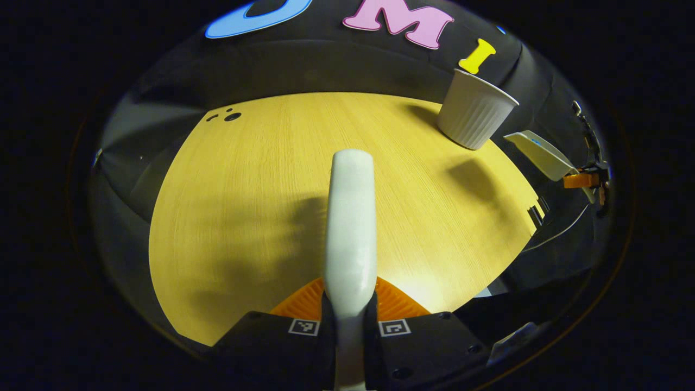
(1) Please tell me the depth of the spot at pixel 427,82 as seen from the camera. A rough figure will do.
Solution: About 475 millimetres
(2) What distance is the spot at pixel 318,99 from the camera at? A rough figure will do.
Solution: About 444 millimetres
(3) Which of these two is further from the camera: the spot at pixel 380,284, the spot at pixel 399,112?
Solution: The spot at pixel 399,112
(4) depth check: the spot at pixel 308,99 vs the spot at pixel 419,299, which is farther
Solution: The spot at pixel 308,99
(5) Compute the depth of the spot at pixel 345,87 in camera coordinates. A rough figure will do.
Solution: About 476 millimetres
